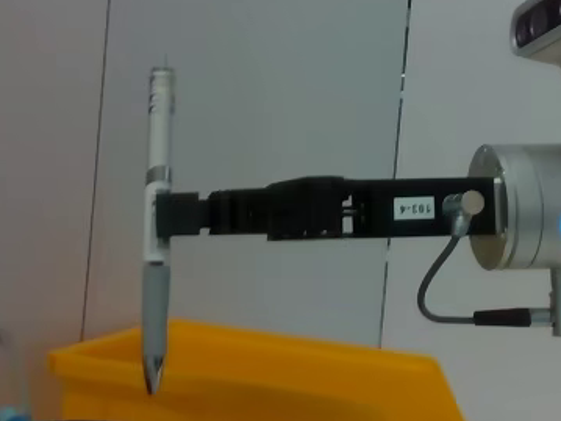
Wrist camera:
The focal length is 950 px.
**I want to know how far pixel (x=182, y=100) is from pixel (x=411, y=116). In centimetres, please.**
It's about 32.9cm.

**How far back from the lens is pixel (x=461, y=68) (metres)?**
0.875m from the camera.

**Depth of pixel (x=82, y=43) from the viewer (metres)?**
About 0.553m.

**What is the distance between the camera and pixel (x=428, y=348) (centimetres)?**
The depth is 89.7cm.

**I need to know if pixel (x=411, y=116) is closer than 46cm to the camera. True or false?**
false

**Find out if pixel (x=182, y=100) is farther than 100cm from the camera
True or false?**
false

